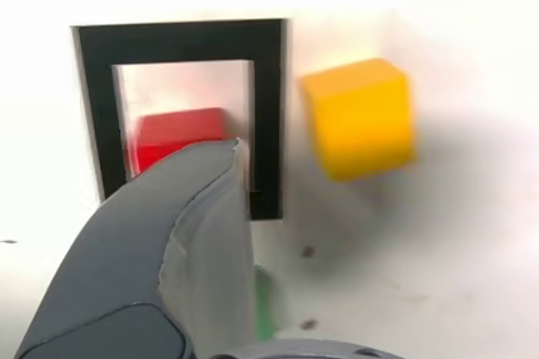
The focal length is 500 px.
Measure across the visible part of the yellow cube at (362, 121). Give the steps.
True size ≈ 5.3 cm
Opposite edges: (351, 63), (372, 174)
Apparent size = √((372 − 351)² + (174 − 63)²) = 113 px
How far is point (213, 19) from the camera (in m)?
0.223
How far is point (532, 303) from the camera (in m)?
0.315
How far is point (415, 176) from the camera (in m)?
0.267
